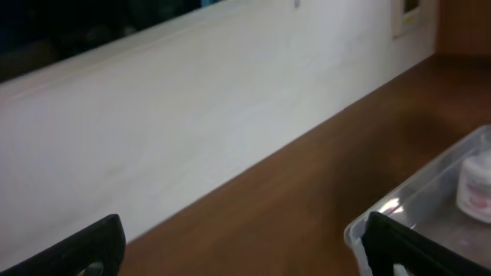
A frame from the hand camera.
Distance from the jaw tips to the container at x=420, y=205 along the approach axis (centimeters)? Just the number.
23.3
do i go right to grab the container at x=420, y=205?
yep
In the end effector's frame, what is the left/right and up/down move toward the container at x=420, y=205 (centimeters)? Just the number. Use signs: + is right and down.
[27.4, 19.3]
